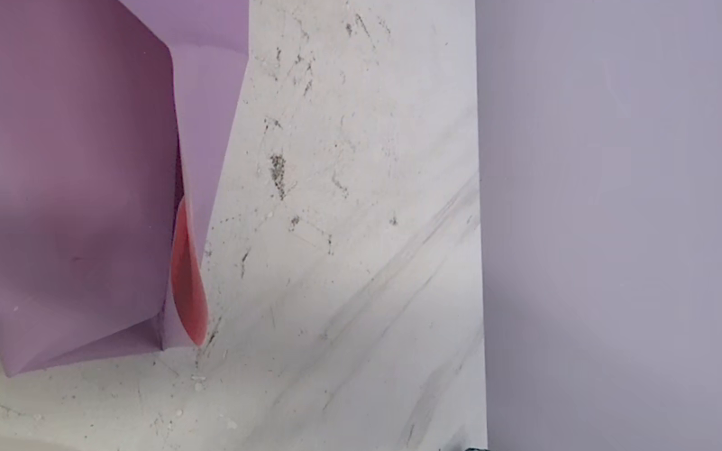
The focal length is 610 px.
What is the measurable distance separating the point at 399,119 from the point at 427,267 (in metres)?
0.125

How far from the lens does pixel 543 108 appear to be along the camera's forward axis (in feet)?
2.436

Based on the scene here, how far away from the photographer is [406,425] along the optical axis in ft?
1.711

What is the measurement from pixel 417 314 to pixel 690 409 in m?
0.298

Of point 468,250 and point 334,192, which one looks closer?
point 334,192

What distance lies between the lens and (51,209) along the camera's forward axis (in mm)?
220

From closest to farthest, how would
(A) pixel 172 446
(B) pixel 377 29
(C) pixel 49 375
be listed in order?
(C) pixel 49 375, (A) pixel 172 446, (B) pixel 377 29

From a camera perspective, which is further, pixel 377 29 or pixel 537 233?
pixel 537 233

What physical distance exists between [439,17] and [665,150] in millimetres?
254

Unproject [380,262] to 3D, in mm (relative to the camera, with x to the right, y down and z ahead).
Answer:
(11, 29, 499)

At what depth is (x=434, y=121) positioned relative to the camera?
1.971 feet

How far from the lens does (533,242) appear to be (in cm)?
74.0

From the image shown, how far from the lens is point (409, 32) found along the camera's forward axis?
0.564 meters

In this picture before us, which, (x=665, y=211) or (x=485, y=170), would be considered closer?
(x=665, y=211)

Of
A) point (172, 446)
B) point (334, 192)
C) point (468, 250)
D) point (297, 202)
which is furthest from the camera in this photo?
point (468, 250)

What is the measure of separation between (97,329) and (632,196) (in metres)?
0.593

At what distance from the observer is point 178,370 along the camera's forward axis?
30.4cm

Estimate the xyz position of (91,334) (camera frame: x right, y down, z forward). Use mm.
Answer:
(-113, 43, 236)

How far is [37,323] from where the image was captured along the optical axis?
0.716 ft

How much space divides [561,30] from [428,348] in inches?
14.58

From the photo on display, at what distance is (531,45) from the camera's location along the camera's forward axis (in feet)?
2.462

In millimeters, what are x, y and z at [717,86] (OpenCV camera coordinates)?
(314, -115, 671)

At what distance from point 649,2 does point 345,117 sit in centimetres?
38.9
